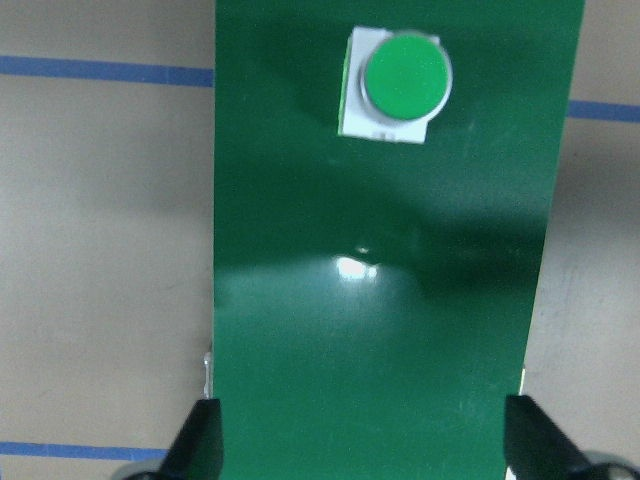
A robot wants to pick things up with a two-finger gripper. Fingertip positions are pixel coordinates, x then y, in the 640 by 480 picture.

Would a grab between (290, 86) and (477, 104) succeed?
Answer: Yes

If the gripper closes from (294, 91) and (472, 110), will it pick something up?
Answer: Yes

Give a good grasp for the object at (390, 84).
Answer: [[314, 82], [454, 101]]

